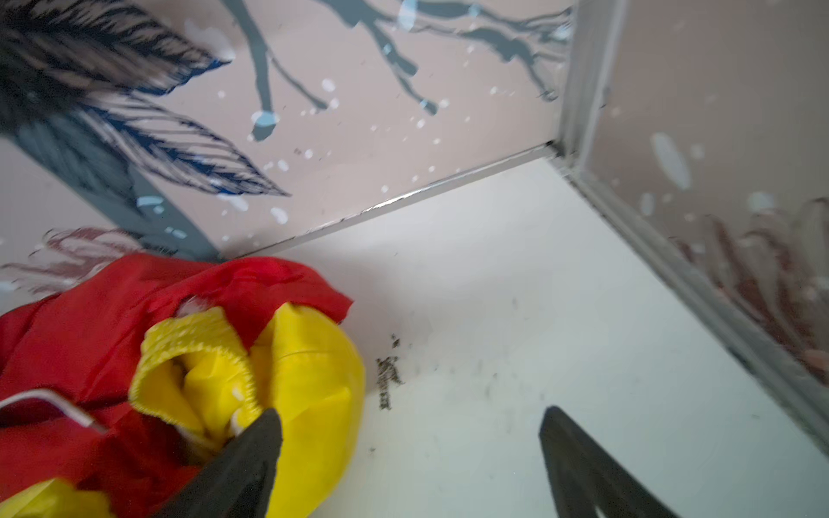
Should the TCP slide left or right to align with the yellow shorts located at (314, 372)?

Left.

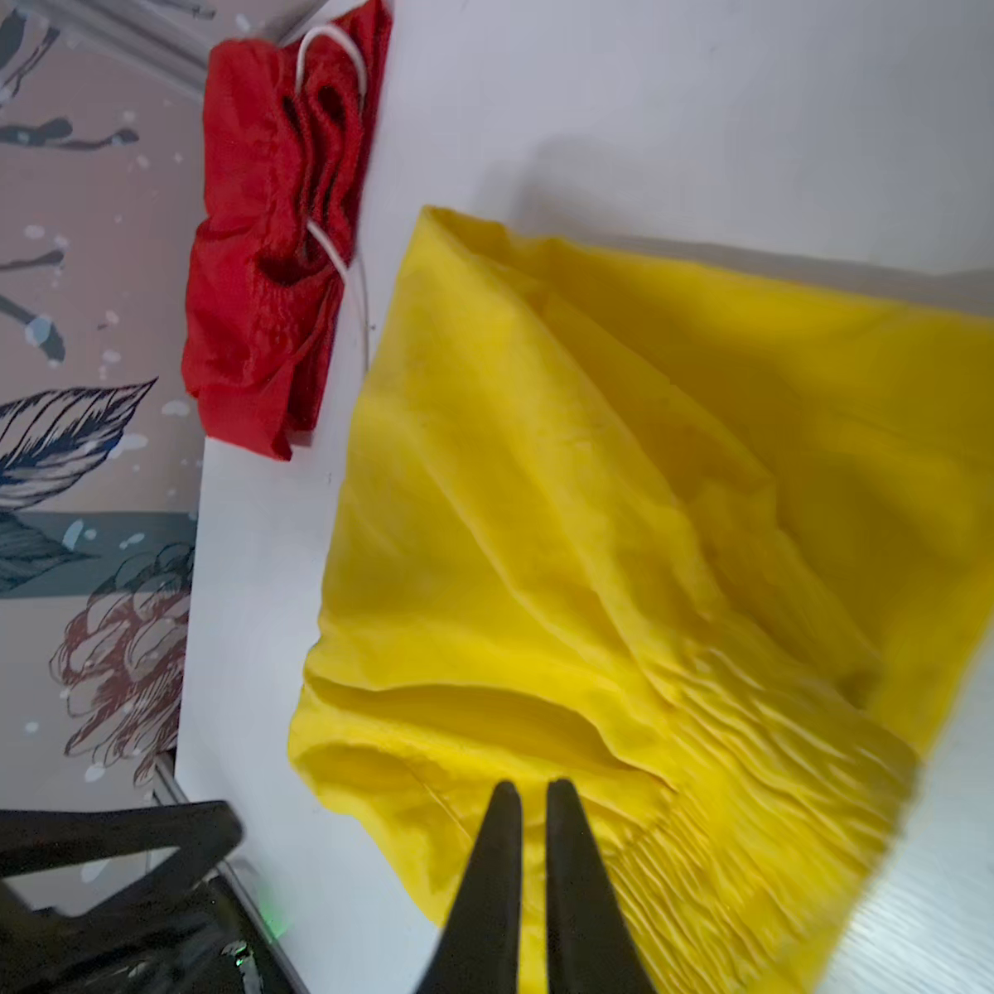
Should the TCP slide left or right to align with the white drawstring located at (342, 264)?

Left.

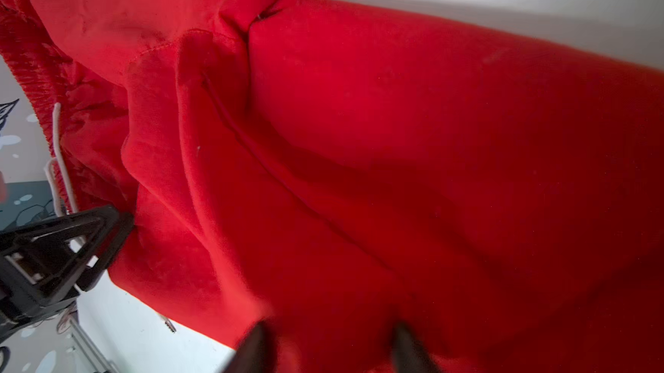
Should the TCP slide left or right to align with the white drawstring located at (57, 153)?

Left.

